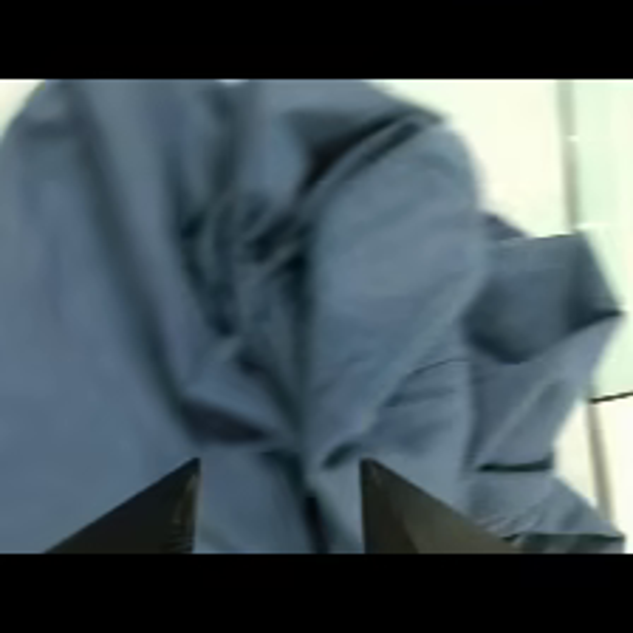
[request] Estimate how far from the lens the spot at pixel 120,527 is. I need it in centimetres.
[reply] ~14.1 cm.
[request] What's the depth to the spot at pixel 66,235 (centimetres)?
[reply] ~30.5 cm.
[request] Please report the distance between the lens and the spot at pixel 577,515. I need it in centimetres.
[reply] ~36.5 cm.
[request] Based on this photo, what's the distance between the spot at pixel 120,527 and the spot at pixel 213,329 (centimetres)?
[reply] ~18.0 cm.
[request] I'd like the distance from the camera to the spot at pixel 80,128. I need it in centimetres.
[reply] ~30.6 cm.
